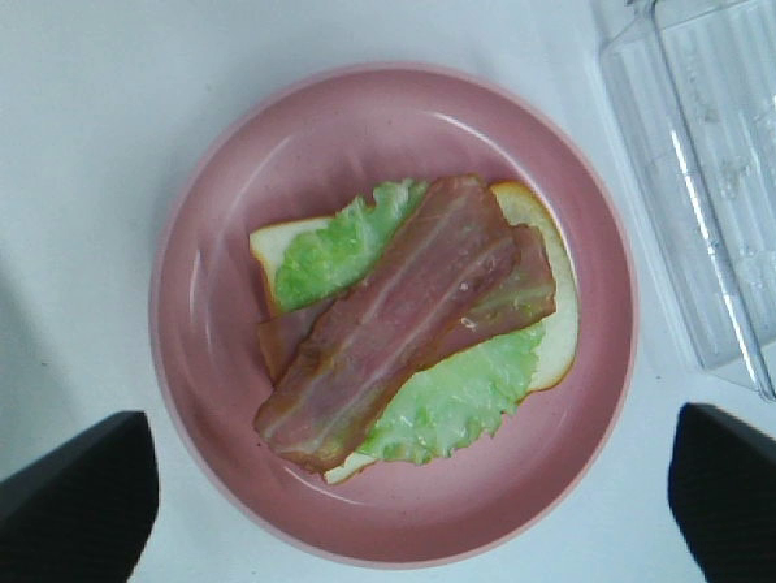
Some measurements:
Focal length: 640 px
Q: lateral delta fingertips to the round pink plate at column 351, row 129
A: Left 1.0 in
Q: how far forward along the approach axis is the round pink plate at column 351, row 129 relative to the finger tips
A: 7.3 in
